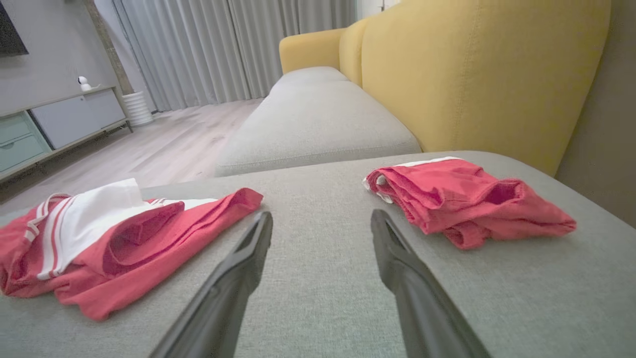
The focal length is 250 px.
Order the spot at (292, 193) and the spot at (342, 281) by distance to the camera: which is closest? The spot at (342, 281) is in front.
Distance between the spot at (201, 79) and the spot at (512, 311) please About 4149 mm apart.
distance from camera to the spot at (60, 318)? I'd estimate 215 mm.
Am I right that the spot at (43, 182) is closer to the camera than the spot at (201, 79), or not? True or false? True.
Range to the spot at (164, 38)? That's 3164 mm.
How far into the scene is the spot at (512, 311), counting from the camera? It's about 182 mm away.
